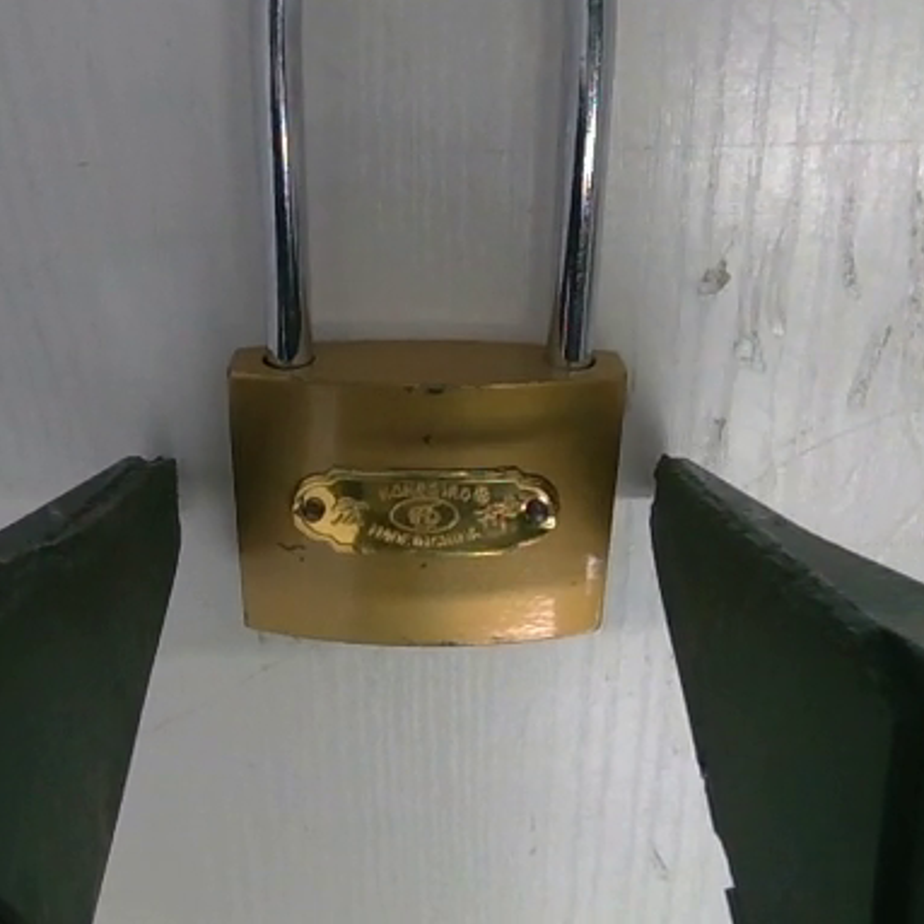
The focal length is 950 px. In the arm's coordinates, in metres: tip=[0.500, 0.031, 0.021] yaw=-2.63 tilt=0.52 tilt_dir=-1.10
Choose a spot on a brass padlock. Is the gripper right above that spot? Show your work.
Brass padlock: pixel (423, 483)
Going straight down, the gripper lands at: (411, 473)
Gap right in the picture ≈ 0.001 m
Gap up in the picture ≈ 0.005 m
Picture right, in the arm's axes = (cos(yaw), sin(yaw)) = (cos(-2.63), sin(-2.63)) = (-0.872, -0.490)
Picture up, in the arm's axes = (-sin(yaw), cos(yaw)) = (0.490, -0.872)
Move = gap right * picture right + gap up * picture up = 0.001 * (-0.872, -0.490) + 0.005 * (0.490, -0.872) = (0.002, -0.005) m
Goal = tip + move = (0.500, 0.031) + (0.002, -0.005) = (0.502, 0.026) m
Length of the move = sqrt(0.002^2 + (-0.005)^2) = 0.005 m
Lined up (within 0.02 m)? 0.005 < 0.02, so yes
